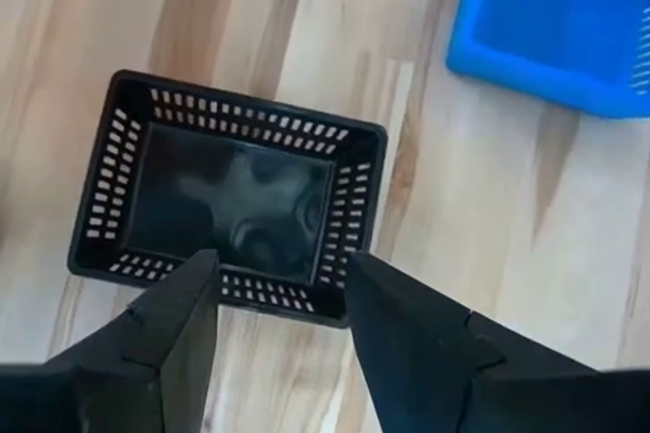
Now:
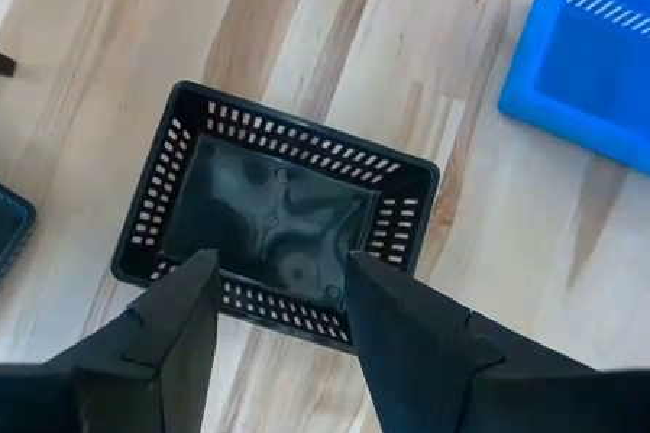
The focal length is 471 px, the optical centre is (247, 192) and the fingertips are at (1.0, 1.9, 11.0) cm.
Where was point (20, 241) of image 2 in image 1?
out of view
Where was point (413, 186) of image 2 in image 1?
[363, 150]
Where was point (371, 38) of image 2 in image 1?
[313, 11]
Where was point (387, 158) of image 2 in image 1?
[336, 126]
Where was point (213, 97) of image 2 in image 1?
[155, 84]
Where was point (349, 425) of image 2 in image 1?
[329, 397]
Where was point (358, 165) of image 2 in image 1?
[309, 137]
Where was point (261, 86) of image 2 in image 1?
[207, 69]
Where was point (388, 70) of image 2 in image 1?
[334, 40]
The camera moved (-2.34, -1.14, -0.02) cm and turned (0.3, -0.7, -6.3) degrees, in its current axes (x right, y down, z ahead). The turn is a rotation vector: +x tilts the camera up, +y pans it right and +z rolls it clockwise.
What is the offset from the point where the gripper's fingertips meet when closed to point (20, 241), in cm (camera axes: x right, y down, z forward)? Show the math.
Match in image 1: out of view, so can't triangulate
Depth: about 25.5 cm
Right of the camera = (x - centre x) * depth / focal length = (20 - 247) * 25.5 / 471 = -12.3 cm
Down from the camera = (y - centre y) * depth / focal length = (241 - 192) * 25.5 / 471 = 2.7 cm
Offset = (right, down, depth) - fingertips = (-12.3, 2.7, 25.5) - (1.0, 1.9, 11.0) = (-13.3, 0.8, 14.5) cm
Would closing now pinch that exact spot? no
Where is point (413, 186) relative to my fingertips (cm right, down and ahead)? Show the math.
Match in image 1: (363, 150)
Lens distortion: small
Corrected for the turn = (363, 150) rotated by (-0.3, 0.7, 6.3) degrees = (373, 166)
Shift in x = 373 - 413 = -40 px
Pixels from centre = 373 - 247 = 126 px
Depth = (focal length * move right - pixels from centre * move ahead) / shift = (471 * (-2.34) - 126 * (-0.02)) / (-40) = (-1102.14 - (-2.52)) / (-40) = -1099.62 / (-40) = 27.5 cm
Right of the camera = (x - centre x) * depth / focal length = (413 - 247) * 27.5 / 471 = 9.7 cm
Down from the camera = (y - centre y) * depth / focal length = (186 - 192) * 27.5 / 471 = -0.4 cm
Offset = (right, down, depth) - fingertips = (9.7, -0.4, 27.5) - (1.0, 1.9, 11.0) = (8.7, -2.3, 16.5) cm
Would closing now pinch that exact spot? no
